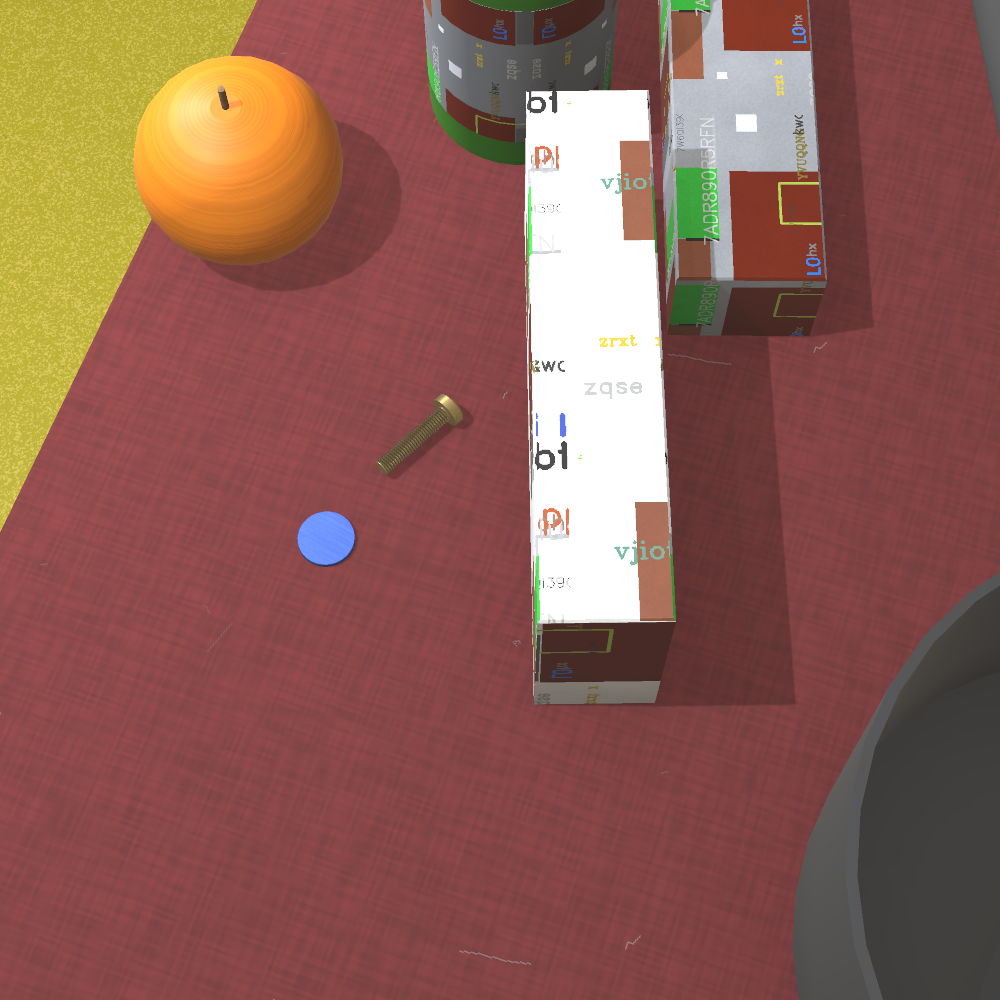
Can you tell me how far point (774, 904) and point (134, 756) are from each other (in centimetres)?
20.9

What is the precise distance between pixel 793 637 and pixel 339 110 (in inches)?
10.23

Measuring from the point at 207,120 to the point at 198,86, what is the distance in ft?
0.049

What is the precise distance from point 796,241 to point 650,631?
0.163 meters

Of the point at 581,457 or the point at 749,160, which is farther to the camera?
the point at 749,160

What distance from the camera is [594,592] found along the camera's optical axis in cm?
52.3

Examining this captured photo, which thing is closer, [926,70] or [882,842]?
[882,842]

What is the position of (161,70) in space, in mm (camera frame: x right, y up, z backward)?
(-318, 404, -1724)

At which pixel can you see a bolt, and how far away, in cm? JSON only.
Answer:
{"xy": [422, 432], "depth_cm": 62.7}

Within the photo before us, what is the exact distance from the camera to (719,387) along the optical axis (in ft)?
2.105

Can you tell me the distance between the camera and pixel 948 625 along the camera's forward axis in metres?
0.487

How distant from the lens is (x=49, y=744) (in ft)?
1.949

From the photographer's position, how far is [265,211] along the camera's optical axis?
61.3 centimetres

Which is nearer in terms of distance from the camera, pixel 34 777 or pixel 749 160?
pixel 34 777

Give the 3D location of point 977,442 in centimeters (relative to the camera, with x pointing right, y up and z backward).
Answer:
(16.5, 2.0, -63.3)

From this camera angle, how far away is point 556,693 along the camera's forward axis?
586mm

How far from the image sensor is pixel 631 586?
0.524 m

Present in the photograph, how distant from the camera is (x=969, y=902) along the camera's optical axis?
0.569m
